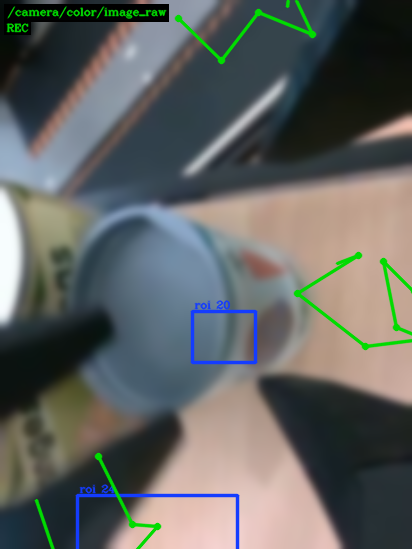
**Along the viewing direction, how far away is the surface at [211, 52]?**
139.9 cm.

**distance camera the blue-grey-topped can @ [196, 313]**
10.1 cm, roughly.

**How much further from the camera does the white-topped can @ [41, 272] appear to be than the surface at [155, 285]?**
Something like 2.2 cm.

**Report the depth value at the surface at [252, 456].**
17.9 cm.

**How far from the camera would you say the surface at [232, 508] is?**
Maybe 18.3 cm.

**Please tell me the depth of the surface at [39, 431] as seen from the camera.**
Depth: 13.7 cm.

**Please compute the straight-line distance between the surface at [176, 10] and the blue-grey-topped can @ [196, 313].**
Close to 174.4 cm.

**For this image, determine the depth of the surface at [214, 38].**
Estimated at 139.4 cm.

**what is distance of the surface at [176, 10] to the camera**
About 150.3 cm.

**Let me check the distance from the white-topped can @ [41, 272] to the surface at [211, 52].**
Around 150.5 cm, point to point.

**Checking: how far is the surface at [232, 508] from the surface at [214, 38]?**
Just about 155.4 cm.

